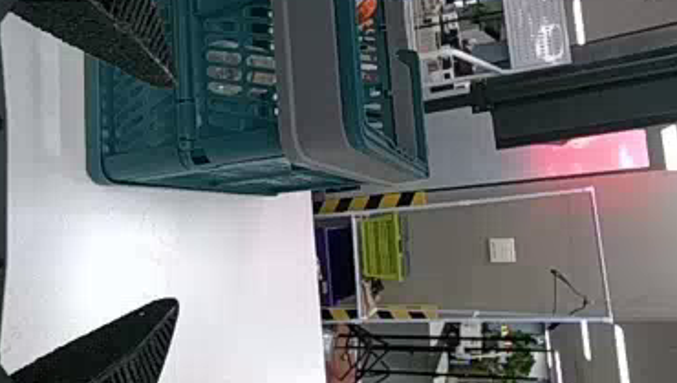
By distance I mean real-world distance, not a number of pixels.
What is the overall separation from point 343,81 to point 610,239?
2151mm

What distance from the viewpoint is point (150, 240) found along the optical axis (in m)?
0.380

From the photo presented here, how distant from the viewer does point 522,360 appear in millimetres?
4078

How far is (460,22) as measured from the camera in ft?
27.512

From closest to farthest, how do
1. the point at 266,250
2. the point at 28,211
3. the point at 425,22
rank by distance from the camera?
1. the point at 28,211
2. the point at 266,250
3. the point at 425,22

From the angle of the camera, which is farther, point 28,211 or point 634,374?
point 634,374

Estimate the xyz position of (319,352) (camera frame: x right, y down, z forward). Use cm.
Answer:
(-3.5, 29.7, 73.1)

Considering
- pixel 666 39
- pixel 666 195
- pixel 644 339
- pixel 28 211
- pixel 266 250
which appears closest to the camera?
pixel 28 211

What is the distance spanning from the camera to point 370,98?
561 mm

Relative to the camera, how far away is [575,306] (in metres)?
1.952

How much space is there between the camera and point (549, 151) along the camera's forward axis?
6.702ft

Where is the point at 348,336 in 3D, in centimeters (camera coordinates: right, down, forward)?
(7.2, 103.8, 284.8)

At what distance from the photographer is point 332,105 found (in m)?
0.261

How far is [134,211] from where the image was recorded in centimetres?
36.6

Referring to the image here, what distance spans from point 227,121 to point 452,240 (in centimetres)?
205.0

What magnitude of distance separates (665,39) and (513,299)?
131.5cm

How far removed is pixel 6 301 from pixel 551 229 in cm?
218.9

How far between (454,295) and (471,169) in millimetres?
698

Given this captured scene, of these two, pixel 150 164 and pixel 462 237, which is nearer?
pixel 150 164

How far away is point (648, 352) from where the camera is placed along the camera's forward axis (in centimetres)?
377.4

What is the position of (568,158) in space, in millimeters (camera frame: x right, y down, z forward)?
(1171, -168, 2012)

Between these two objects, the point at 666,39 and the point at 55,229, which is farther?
the point at 666,39

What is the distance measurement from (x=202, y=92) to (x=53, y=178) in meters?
0.129
